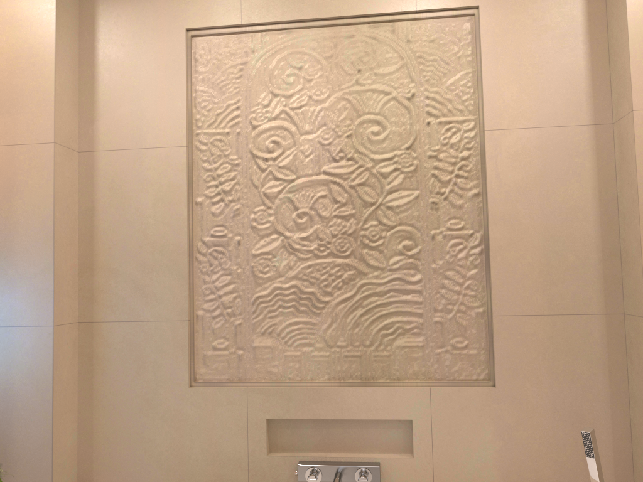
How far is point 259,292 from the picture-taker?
2.02 m

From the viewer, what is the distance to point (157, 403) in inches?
79.1

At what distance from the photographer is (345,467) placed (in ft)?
6.16

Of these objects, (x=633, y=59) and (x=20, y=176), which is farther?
(x=20, y=176)

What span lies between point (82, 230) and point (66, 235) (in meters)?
0.08

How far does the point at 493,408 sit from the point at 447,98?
1083 millimetres

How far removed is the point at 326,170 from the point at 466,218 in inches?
20.7

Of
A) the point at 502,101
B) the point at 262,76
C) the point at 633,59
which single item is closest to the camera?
the point at 633,59

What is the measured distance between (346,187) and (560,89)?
81cm

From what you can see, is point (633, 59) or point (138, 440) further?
point (138, 440)

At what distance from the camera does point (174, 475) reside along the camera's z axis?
1.99 metres

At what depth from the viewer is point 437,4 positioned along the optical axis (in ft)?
6.49

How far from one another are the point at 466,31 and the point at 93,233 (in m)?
1.55

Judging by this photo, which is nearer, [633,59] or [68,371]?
[633,59]

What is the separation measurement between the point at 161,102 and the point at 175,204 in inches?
15.2

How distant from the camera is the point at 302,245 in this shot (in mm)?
2011

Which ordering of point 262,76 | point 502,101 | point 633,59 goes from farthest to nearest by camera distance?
point 262,76 → point 502,101 → point 633,59

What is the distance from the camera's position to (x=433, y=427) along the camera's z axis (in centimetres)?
189

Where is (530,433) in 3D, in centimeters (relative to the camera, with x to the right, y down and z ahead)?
(70, 64, 185)

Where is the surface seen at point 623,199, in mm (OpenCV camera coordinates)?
(987, -134, 1817)

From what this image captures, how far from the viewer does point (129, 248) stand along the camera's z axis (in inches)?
81.0

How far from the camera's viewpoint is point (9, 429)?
1910mm

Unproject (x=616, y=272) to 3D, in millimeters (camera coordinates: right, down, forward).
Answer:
(982, 103, 1851)
